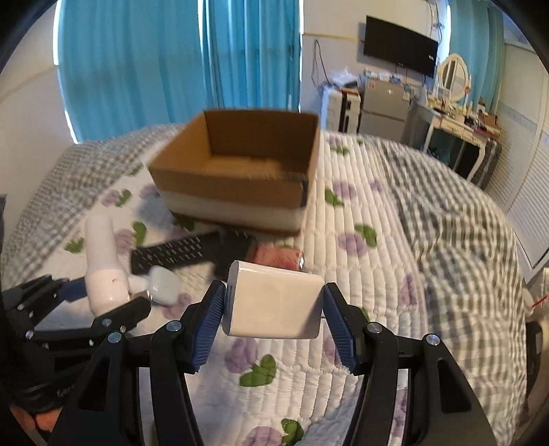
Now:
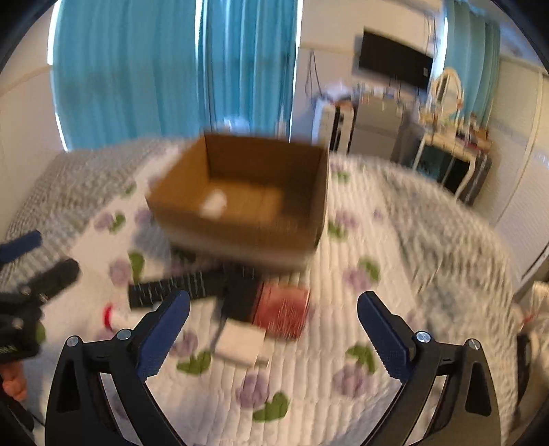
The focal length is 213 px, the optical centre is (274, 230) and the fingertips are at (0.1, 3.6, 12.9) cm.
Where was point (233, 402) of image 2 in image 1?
[222, 366]
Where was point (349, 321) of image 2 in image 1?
[342, 284]
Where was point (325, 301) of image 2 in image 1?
[318, 263]
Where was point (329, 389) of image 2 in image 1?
[321, 356]
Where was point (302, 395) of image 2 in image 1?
[291, 361]
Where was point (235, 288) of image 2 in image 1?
[229, 249]
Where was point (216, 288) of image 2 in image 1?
[211, 251]
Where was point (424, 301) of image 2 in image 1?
[425, 267]
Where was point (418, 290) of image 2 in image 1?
[418, 256]
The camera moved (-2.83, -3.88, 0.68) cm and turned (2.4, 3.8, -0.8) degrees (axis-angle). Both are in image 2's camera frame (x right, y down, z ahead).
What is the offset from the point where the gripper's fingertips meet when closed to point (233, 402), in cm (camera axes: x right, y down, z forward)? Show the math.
Same point in image 1: (222, 366)
Lens distortion: large, but it has little effect on this depth
With the camera's turn undone = (222, 366) rotated by (-2.4, -3.8, 0.8) degrees = (203, 381)
Disparity in x = 203 − 233 = -30 px
Pixels from centre = 203 − 274 = -71 px
Depth = (focal length × move right − pixels from centre × move ahead) / disparity = (213 × (-2.83) − (-71) × 0.68) / (-30) = (-602.79 − (-48.28)) / (-30) = -554.51 / (-30) = 18.5 cm
Right of the camera ≈ -4.9 cm
Down from the camera ≈ 20.2 cm
From the fingertips = (right, down, depth) − fingertips = (-4.9, 20.2, 18.5) − (0.1, 3.6, 12.9) = (-5.0, 16.6, 5.6) cm
Would closing now pinch that exact spot? no
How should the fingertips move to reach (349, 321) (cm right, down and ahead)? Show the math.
Same point in image 1: (342, 284)
Lens distortion: too large to triangulate
Depth ≈ 23.6 cm
Right of the camera ≈ 9.3 cm
Down from the camera ≈ 11.4 cm
From the fingertips = (right, down, depth) − fingertips = (9.3, 11.4, 23.6) − (0.1, 3.6, 12.9) = (9.2, 7.8, 10.7) cm
Would closing now pinch that exact spot? no
